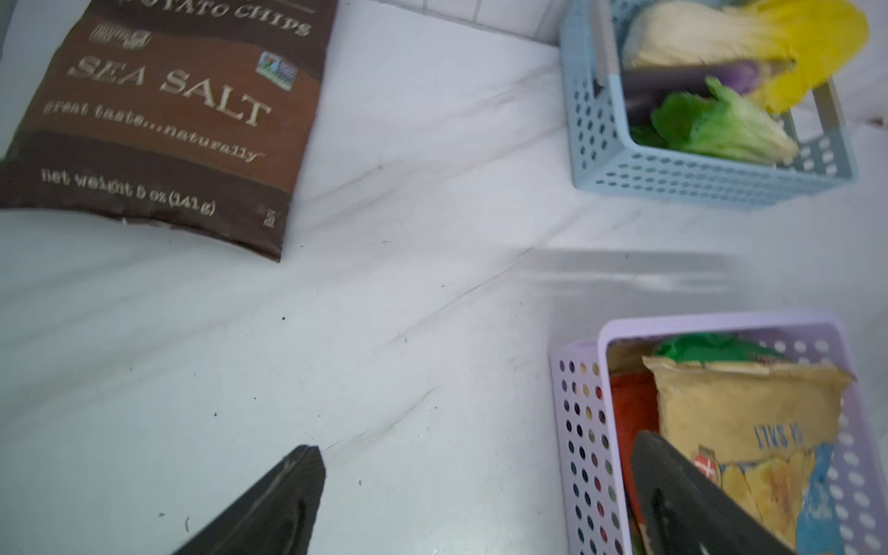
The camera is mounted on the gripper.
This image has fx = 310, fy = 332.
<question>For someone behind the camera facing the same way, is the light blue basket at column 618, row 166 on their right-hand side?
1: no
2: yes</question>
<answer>2</answer>
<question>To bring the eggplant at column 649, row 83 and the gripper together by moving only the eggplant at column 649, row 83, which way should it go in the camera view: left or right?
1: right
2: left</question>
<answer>2</answer>
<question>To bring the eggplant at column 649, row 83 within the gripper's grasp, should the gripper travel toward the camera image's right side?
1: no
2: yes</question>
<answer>2</answer>
